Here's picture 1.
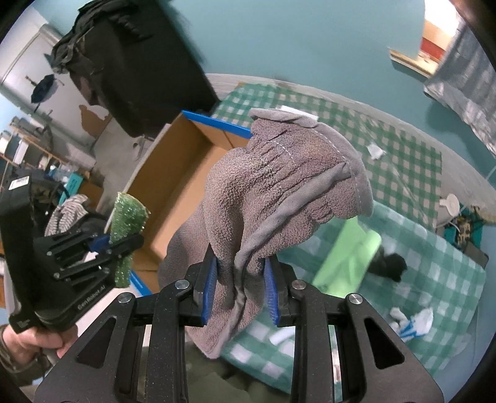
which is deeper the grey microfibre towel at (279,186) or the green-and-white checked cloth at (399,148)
the green-and-white checked cloth
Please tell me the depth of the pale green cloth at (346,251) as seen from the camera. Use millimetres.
273 mm
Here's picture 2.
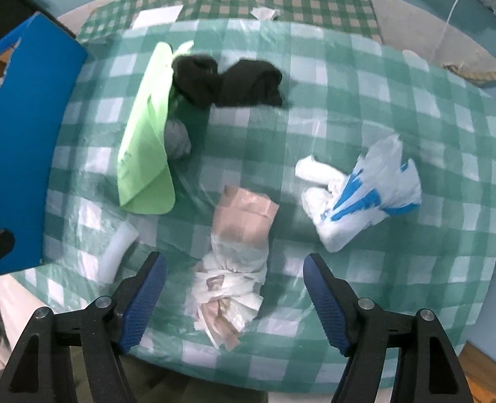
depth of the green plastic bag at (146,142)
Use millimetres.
166 mm
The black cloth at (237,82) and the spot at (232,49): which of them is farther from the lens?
the spot at (232,49)
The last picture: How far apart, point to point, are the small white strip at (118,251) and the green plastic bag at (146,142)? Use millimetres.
108 mm
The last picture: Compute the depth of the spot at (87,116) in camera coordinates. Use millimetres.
211 mm
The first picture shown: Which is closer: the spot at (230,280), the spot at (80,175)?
the spot at (230,280)
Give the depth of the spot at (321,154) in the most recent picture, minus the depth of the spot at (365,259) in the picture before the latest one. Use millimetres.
-36 mm
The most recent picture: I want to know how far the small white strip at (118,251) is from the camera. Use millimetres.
193 mm
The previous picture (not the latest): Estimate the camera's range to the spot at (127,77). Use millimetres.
653 mm
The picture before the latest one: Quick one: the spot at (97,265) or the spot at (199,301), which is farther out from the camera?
the spot at (97,265)
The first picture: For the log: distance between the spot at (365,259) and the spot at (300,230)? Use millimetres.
216 mm
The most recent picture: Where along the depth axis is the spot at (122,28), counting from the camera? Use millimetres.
588 mm
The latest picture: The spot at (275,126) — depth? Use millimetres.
194 mm
